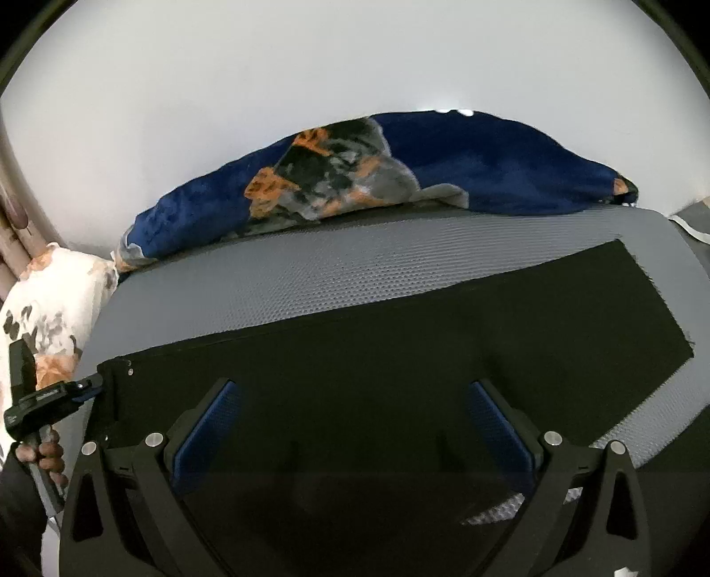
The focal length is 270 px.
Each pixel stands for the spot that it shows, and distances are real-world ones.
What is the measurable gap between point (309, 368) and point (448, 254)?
0.616ft

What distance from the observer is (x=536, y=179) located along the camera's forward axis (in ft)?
0.893

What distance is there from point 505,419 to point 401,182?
0.280m

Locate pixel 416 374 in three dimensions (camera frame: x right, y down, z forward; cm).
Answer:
(4.9, 5.9, 20.7)

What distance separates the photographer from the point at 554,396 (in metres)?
0.164

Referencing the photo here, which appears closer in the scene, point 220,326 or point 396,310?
point 396,310

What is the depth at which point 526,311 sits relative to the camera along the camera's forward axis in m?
0.217

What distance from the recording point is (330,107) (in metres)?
0.317

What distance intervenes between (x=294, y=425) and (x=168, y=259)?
1.341ft

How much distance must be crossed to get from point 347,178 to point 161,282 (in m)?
0.347

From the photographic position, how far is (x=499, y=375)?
7.43 inches

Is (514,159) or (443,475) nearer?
(443,475)

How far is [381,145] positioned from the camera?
0.930 feet

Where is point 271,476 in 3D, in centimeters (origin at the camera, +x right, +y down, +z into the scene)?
(-6.4, 13.6, 17.2)

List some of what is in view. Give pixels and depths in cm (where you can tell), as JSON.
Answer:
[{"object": "grey textured mattress", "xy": [310, 266], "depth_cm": 31.6}, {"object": "dark blue floral blanket", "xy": [488, 164], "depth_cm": 27.1}, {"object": "white floral pillow", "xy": [44, 302]}]

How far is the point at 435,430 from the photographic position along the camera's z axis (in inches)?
6.93

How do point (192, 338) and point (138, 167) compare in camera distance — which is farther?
point (138, 167)

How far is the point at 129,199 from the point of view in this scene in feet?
1.356
